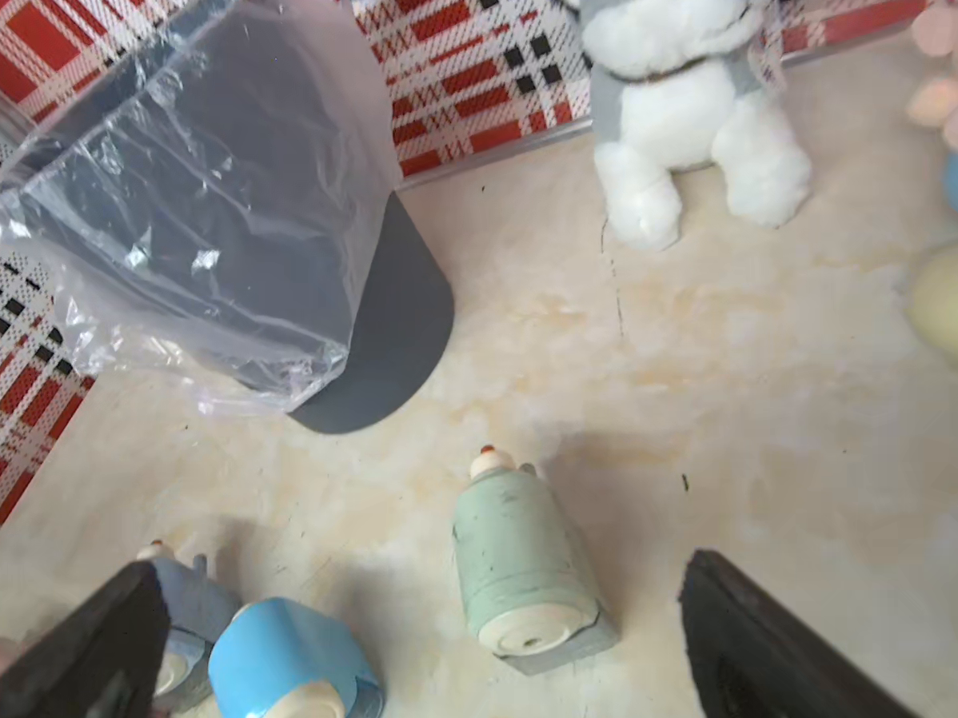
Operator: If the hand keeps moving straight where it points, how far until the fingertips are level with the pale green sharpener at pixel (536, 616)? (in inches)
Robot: 3.5 inches
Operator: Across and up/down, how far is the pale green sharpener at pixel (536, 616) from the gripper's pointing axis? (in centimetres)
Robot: right 5.0 centimetres; down 13.3 centimetres
